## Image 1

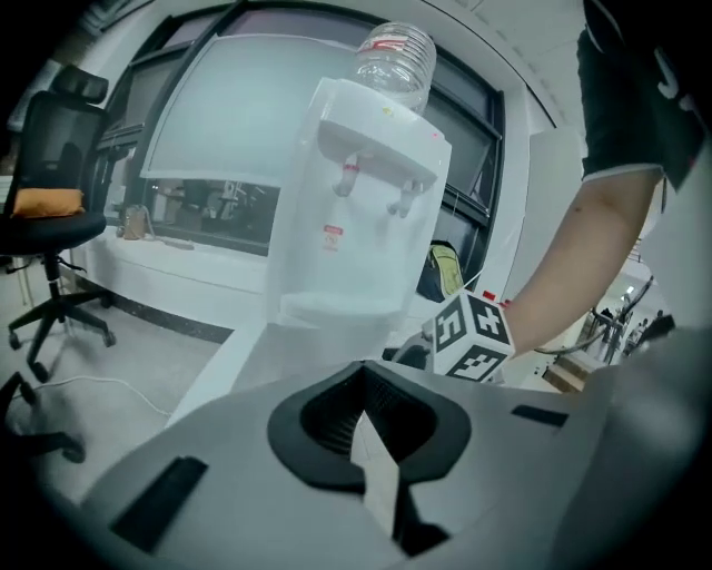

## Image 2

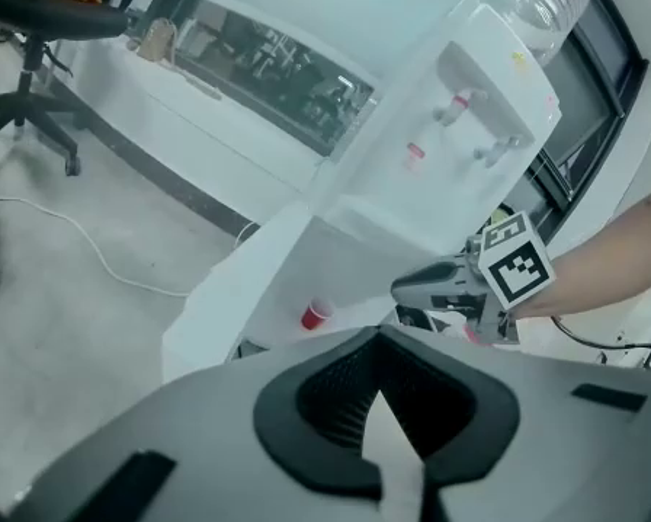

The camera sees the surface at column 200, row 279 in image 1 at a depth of 54.5 cm.
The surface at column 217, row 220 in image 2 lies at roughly 78.7 cm from the camera.
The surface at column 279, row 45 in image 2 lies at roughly 72.4 cm from the camera.
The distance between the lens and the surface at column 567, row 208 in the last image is 82.8 cm.
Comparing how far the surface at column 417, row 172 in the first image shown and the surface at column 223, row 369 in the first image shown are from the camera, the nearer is the surface at column 223, row 369 in the first image shown.
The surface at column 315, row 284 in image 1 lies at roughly 30.2 cm from the camera.
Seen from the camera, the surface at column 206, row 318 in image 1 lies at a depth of 57.4 cm.
